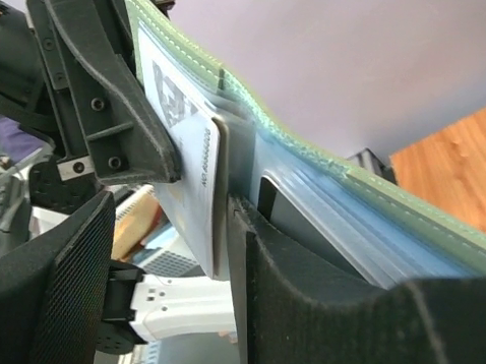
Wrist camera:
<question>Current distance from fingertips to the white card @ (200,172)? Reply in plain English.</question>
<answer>The straight-line distance between the gripper tips and the white card @ (200,172) is 1.6 cm.</answer>
